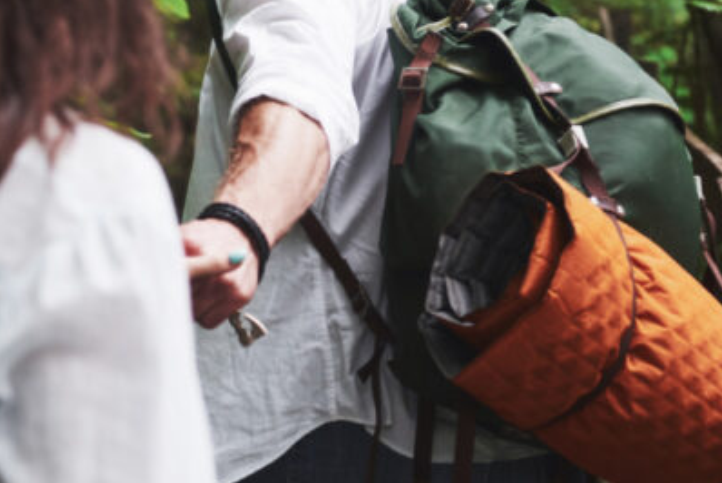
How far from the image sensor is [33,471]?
104cm

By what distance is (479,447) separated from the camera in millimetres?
2189

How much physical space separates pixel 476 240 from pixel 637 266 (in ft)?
0.71

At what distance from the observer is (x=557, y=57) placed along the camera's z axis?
2.22 metres

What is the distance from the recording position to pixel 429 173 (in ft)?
6.76

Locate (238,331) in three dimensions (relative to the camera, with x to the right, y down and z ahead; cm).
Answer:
(-16, 12, 194)

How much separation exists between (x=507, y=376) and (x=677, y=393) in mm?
243

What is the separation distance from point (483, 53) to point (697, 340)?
1.63 ft

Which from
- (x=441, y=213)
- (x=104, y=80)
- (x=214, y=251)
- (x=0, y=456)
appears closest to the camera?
(x=0, y=456)

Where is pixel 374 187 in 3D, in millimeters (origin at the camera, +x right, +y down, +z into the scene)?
(19, -79, 2221)

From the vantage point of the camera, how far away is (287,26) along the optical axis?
2.04 metres

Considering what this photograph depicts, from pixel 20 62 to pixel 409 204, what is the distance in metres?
0.96

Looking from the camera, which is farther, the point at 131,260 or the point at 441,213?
the point at 441,213

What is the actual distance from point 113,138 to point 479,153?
0.96m

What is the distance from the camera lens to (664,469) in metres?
2.08

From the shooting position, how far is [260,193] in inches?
73.0

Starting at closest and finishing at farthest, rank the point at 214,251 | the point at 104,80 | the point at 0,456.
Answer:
the point at 0,456 → the point at 104,80 → the point at 214,251

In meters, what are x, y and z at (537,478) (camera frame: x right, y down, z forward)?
(0.26, 0.35, 2.23)

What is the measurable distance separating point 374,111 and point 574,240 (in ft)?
1.45

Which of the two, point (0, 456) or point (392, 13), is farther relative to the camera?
point (392, 13)

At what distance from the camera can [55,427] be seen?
1.04 m

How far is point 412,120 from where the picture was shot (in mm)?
2107

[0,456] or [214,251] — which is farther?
[214,251]
